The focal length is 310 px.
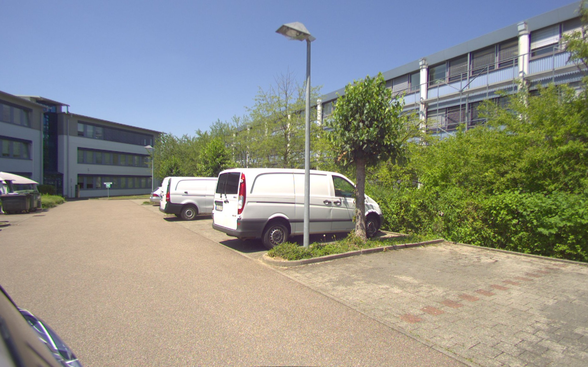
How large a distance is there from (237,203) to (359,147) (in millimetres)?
2944

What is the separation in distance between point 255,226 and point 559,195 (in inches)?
258

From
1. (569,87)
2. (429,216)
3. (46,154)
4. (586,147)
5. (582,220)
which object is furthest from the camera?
(46,154)

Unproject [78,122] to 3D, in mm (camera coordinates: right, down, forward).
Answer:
(-25871, -7153, 37435)

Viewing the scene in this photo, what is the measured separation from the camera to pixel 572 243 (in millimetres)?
6125

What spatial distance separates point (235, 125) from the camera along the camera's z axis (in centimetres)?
3547

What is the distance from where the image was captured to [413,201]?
9.07 metres

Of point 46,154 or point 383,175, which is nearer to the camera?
point 383,175

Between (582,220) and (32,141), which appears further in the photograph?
(32,141)

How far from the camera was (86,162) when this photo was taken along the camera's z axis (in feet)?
127

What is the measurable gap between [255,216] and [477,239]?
553cm

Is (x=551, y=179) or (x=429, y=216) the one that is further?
(x=429, y=216)

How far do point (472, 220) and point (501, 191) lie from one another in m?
0.93

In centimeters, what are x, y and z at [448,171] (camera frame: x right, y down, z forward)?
(515, -35, 989)

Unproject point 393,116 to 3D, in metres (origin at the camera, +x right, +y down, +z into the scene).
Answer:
(2.38, -1.46, 6.99)

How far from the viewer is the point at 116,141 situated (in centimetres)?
4268

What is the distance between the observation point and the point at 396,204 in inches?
374

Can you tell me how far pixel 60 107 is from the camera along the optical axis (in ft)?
118

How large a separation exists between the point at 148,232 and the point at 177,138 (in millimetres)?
36568

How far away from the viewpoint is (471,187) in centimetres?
826

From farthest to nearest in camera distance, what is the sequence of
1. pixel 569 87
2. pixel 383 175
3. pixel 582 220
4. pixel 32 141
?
pixel 32 141, pixel 383 175, pixel 569 87, pixel 582 220

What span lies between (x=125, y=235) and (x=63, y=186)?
3420 cm

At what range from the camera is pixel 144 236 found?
9247mm
